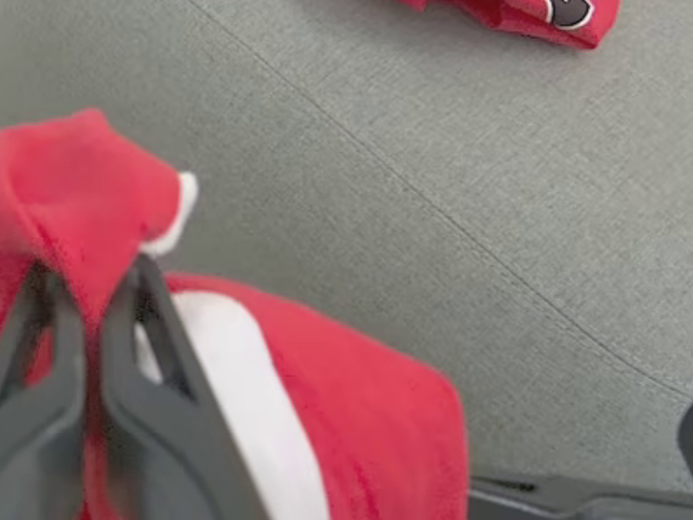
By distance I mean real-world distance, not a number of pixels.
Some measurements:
### Report the point-to-point distance between the point at (70,88) and the point at (454,159).
9.9 in.

### The point at (454,159) is how far from the camera?
19.4 in.

### What's the camera's distance to the point at (475,321)?
18.9 in.

